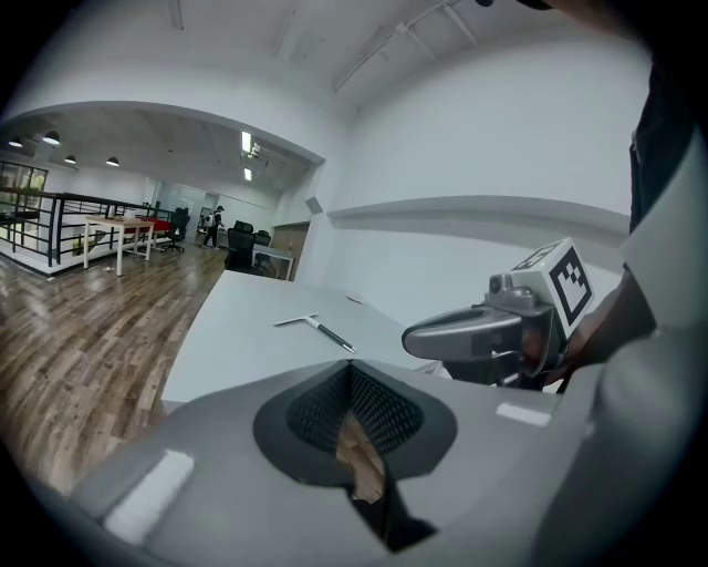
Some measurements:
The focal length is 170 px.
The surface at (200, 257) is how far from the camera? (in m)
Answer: Roughly 3.563 m
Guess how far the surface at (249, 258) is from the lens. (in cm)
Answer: Roughly 256.9 cm
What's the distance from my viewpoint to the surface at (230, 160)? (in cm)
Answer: Roughly 409.1 cm
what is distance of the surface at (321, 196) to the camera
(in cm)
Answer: Roughly 181.8 cm
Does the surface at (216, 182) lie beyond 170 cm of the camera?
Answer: Yes
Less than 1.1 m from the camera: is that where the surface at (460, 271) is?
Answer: Yes
